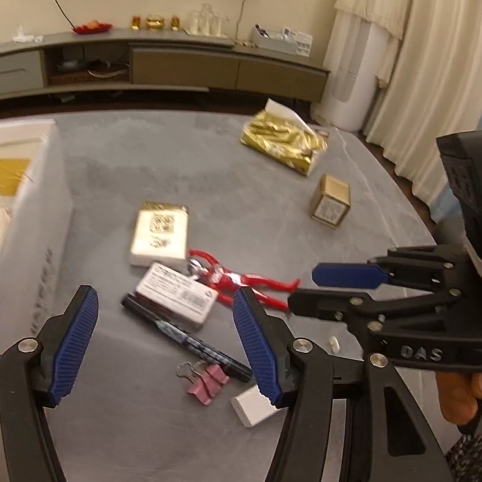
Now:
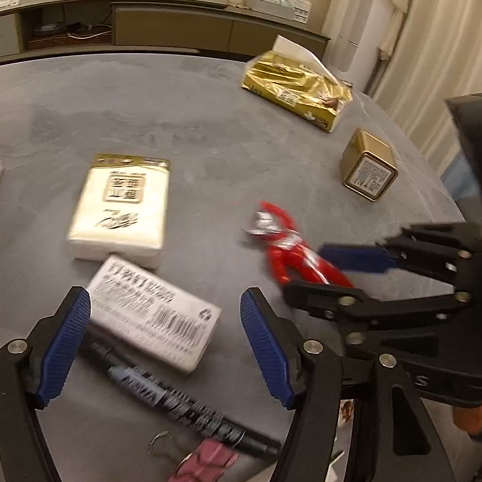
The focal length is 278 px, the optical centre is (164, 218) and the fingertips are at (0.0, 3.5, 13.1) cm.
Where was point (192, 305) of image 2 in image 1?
[201, 288]
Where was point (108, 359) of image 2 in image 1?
[154, 317]
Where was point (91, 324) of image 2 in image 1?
[144, 299]
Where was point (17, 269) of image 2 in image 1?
[95, 272]
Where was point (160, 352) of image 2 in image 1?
[184, 313]
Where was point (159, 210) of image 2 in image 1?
[183, 237]
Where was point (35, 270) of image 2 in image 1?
[107, 272]
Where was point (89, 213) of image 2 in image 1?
[142, 239]
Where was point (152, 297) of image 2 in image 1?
[179, 284]
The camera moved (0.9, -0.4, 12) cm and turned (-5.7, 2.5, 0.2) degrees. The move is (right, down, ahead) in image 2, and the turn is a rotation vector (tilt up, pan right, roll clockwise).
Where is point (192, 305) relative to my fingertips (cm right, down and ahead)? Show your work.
Same point in image 1: (201, 288)
Lens distortion: small
Without the rotation = (201, 288) rotated by (5.7, -2.5, -0.2) degrees = (188, 259)
Shift in y = 259 − 305 = -46 px
Pixels from centre = 259 − 218 = 41 px
Depth = (focal length × move down − pixels from centre × move ahead) / shift = (278 × (-0.4) − 41 × 12) / (-46) = (-111.2 − 492) / (-46) = -603.2 / (-46) = 13.1 cm
Right of the camera = (x − centre x) × depth / focal length = (192 − 164) × 13.1 / 278 = 1.3 cm
Down from the camera = (y − centre y) × depth / focal length = (305 − 218) × 13.1 / 278 = 4.1 cm
From the fingertips = (right, down, depth) − fingertips = (1.3, 4.1, 13.1) − (0.0, 3.5, 13.1) = (1.3, 0.6, 0.0) cm
Would closing now pinch that exact spot? yes
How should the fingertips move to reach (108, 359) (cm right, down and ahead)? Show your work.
Same point in image 1: (154, 317)
Lens distortion: too large to triangulate
Estimated depth ≈ 11.8 cm
Right of the camera ≈ -2.7 cm
Down from the camera ≈ 6.7 cm
From the fingertips = (right, down, depth) − fingertips = (-2.7, 6.7, 11.8) − (0.0, 3.5, 13.1) = (-2.7, 3.2, -1.3) cm
Would closing now pinch that exact spot? no
